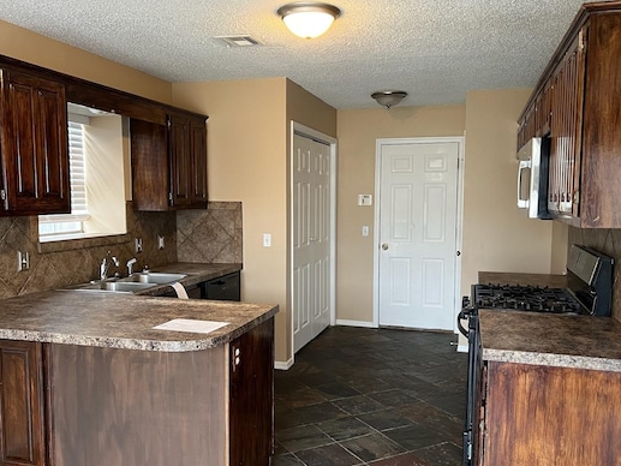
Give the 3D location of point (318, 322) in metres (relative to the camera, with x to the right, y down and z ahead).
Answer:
(0.09, 0.97, 5.83)

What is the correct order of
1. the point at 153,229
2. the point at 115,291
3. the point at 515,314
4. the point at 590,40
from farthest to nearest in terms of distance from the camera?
the point at 153,229, the point at 115,291, the point at 515,314, the point at 590,40

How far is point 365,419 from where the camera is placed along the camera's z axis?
3.65m

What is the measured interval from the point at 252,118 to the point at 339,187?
1854 millimetres

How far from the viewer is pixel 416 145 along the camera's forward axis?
598cm

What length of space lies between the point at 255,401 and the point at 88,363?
811mm

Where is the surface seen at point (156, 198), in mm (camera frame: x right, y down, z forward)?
(-1208, -268, 4255)

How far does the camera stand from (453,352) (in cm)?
526

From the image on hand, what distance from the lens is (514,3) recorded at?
2.81 metres

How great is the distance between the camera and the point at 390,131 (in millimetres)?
6013

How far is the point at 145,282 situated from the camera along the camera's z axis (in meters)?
4.13

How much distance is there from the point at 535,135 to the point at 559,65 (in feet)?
3.15

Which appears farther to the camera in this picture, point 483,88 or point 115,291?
point 483,88

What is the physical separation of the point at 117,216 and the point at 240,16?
1938 millimetres

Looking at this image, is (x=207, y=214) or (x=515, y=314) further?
(x=207, y=214)

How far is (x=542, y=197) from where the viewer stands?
272 cm

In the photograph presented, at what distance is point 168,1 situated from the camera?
279cm

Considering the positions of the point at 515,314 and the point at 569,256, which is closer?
the point at 515,314

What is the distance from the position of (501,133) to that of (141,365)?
3852 mm

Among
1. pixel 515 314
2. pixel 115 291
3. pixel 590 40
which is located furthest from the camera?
pixel 115 291

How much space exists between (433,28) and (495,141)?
2029 millimetres

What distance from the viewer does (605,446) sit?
2028 mm

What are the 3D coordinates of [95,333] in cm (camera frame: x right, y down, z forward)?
(-92, 43, 231)
